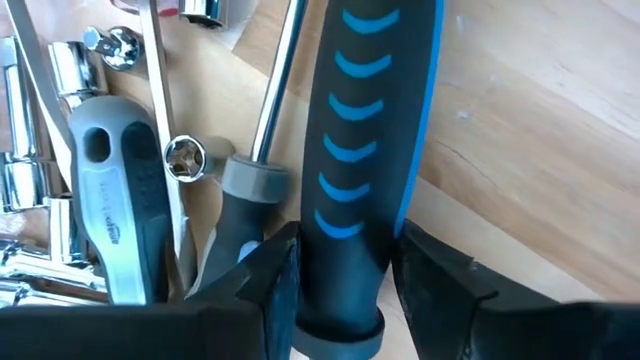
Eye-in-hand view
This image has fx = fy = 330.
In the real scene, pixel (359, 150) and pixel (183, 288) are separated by 10 centimetres, point to point.
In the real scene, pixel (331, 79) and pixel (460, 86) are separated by 5 centimetres, point to point.
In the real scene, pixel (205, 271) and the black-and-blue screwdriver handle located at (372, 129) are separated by 7 centimetres, point to point.
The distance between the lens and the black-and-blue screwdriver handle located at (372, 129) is 8 centimetres.
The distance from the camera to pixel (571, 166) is 10 centimetres.
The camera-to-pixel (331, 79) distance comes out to 8 centimetres.
